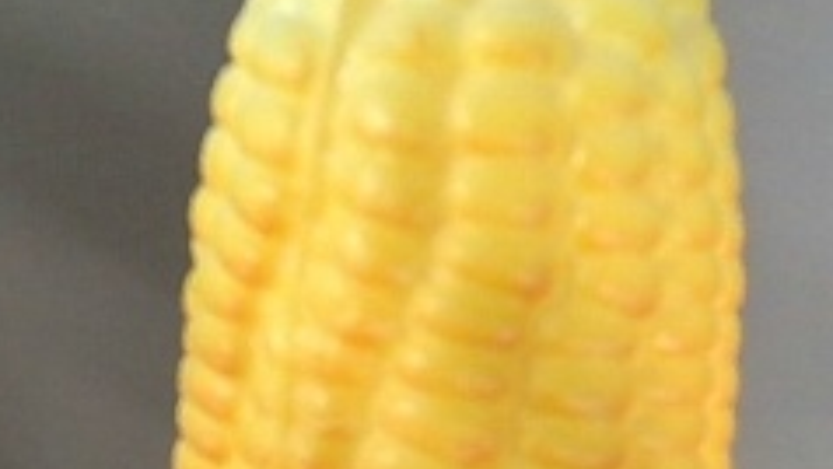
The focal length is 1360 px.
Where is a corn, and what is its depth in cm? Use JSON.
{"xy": [467, 292], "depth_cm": 9.1}
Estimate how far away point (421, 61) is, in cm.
9.0
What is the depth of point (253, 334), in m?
0.098
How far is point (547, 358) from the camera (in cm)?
9.3
